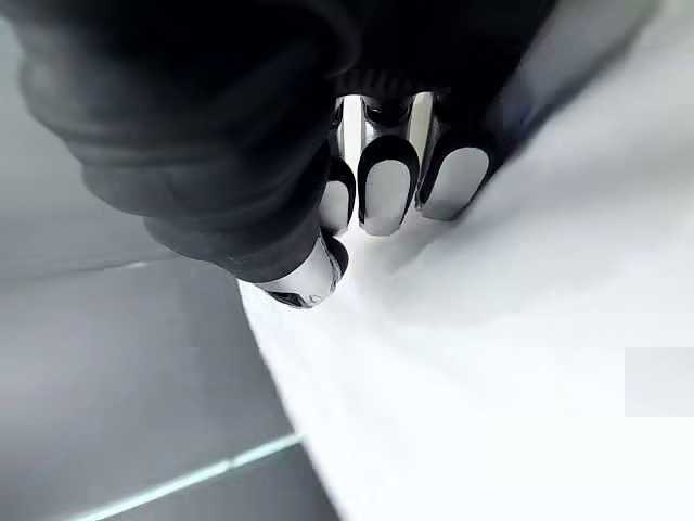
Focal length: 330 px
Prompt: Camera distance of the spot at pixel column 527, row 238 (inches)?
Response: 5 inches.

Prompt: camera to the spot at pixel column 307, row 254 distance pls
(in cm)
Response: 9 centimeters.

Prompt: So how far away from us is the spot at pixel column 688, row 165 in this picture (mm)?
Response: 61 millimeters.

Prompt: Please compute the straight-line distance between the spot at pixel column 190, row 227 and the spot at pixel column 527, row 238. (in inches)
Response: 4 inches.

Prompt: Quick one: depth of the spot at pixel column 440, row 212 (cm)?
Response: 13 centimeters.

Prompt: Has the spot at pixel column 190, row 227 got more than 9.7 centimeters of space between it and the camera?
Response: No.

